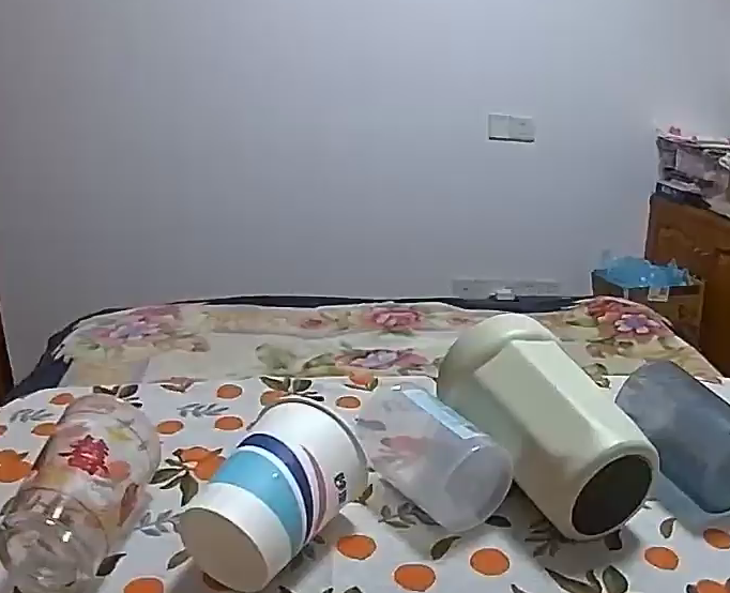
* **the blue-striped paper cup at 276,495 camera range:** 28.7 centimeters
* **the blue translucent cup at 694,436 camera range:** 35.9 centimeters
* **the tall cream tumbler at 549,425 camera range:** 33.4 centimeters
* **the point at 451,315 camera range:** 154.2 centimeters
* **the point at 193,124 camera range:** 215.0 centimeters
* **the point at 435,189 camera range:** 232.5 centimeters
